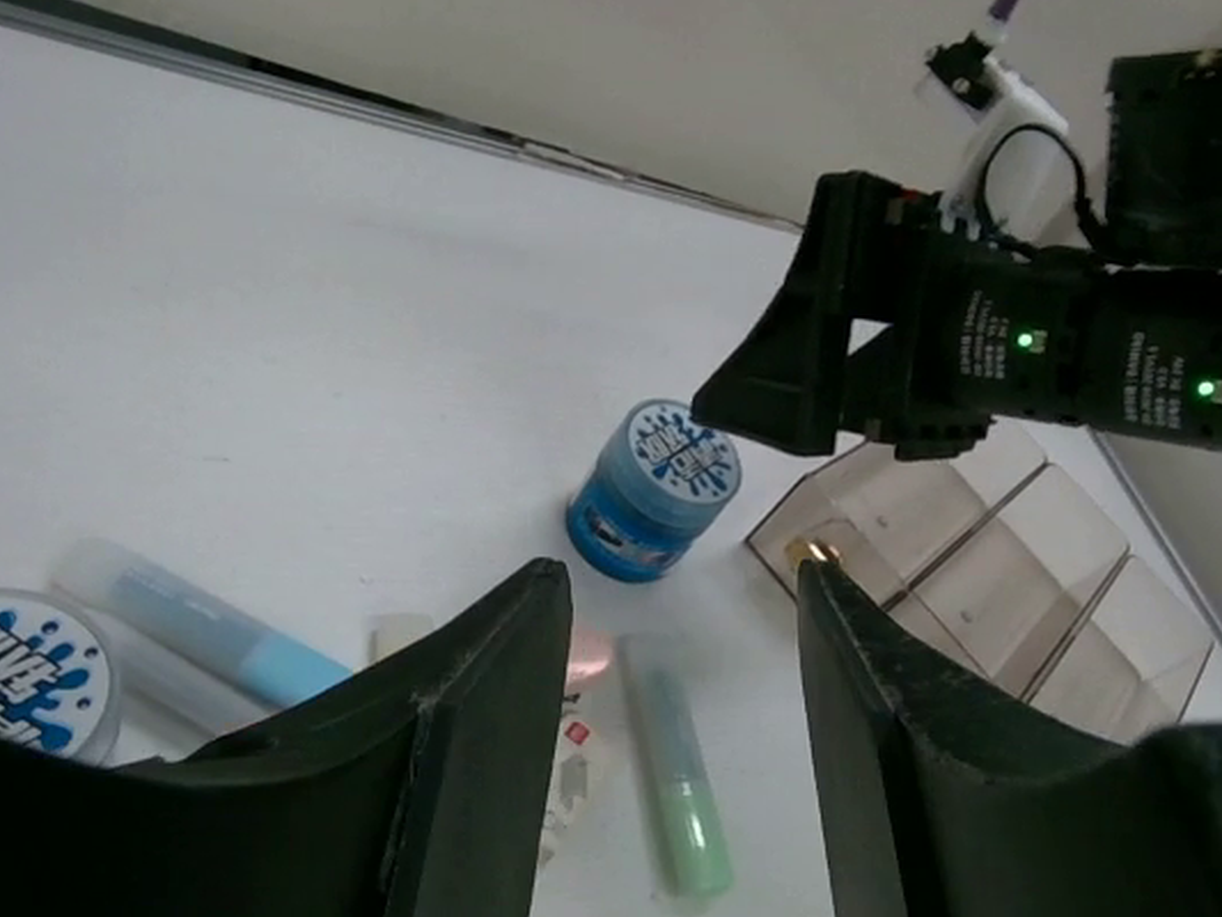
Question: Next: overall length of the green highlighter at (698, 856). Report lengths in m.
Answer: 0.119 metres

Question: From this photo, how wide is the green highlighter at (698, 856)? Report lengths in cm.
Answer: 2.7 centimetres

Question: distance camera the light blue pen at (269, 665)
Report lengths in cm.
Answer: 32.6 centimetres

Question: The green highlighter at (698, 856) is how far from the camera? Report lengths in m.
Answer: 0.375 metres

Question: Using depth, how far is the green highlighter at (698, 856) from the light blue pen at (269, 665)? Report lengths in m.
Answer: 0.186 metres

